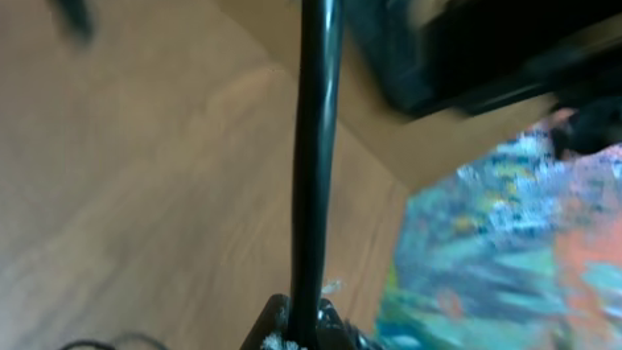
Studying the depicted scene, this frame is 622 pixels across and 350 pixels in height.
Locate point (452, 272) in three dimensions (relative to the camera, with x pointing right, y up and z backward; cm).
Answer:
(35.6, -24.6, -108.8)

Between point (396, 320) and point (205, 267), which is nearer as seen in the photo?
point (205, 267)

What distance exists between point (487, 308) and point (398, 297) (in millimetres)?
234

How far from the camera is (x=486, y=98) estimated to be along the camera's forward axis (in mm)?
172

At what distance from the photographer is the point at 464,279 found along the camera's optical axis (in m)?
1.090

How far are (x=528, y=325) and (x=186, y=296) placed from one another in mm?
960

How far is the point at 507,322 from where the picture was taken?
44.59 inches

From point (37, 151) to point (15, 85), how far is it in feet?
0.314

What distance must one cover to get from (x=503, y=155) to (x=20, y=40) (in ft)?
2.752

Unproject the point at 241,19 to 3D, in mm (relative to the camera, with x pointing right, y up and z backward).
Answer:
(-145, 322, -877)

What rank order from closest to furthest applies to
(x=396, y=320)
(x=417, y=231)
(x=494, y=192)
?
(x=494, y=192), (x=417, y=231), (x=396, y=320)

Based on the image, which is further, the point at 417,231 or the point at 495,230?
the point at 417,231

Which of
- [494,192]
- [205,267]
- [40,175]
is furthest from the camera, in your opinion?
[494,192]

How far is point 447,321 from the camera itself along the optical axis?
120.8 centimetres

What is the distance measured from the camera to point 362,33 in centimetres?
16.7

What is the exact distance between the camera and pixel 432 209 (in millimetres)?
993

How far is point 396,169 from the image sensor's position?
948 millimetres

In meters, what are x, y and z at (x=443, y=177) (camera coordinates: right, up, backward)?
(0.282, -0.005, -0.922)

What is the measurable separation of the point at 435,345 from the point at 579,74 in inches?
50.52

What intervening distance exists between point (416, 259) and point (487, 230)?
0.202 m

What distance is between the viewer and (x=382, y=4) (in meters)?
0.180

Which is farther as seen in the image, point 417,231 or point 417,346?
point 417,346

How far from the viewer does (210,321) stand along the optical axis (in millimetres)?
522
